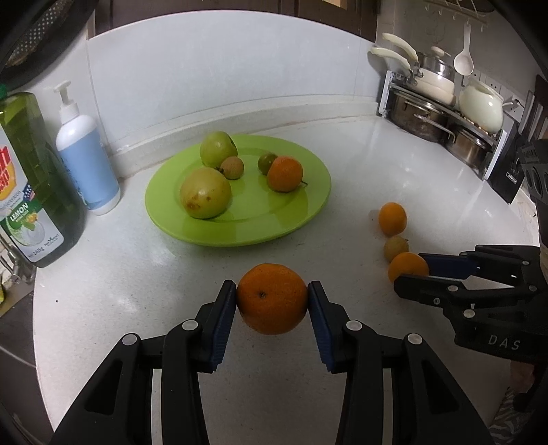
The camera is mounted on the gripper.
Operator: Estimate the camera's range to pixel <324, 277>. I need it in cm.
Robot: 16.8 cm
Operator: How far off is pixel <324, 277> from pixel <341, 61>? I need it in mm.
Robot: 507 mm
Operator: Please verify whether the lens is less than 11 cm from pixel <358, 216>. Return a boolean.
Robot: false
